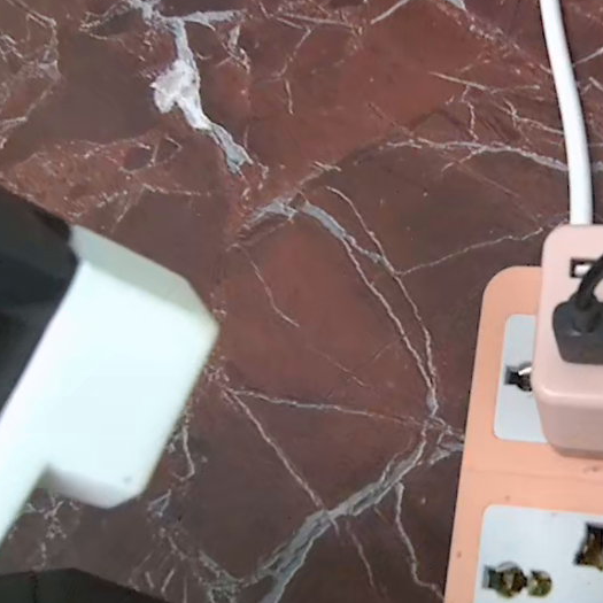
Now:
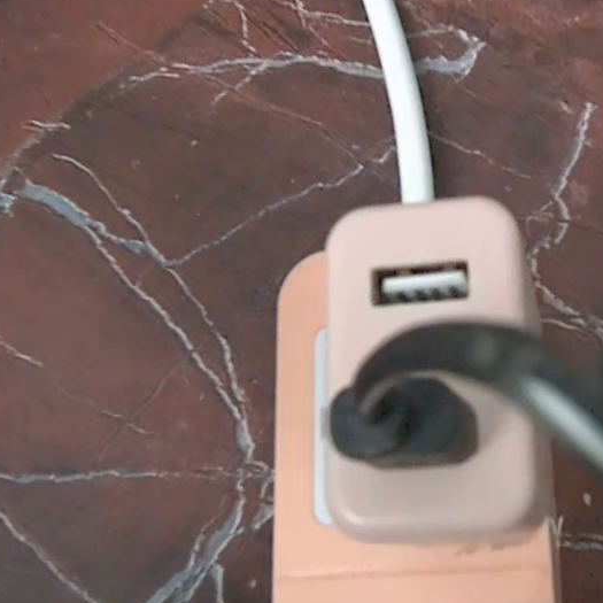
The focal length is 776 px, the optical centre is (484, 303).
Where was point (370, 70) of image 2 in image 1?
[557, 163]
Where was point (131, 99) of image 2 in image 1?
[386, 158]
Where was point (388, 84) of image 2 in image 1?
[571, 175]
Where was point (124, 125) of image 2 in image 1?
[378, 175]
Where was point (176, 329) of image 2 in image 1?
[395, 318]
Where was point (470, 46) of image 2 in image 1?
out of view
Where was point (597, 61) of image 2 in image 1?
out of view
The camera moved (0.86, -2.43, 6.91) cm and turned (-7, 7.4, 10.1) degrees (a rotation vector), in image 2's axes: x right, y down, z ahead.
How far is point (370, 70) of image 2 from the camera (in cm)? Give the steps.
In image 1: (557, 163)
Lens distortion: small, but non-square pixels can throw off triangulation
Depth by eye ~ 19.4 cm
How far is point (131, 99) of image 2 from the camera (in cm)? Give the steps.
In image 1: (386, 158)
Lens distortion: small, but non-square pixels can throw off triangulation
Depth by eye ~ 20.2 cm
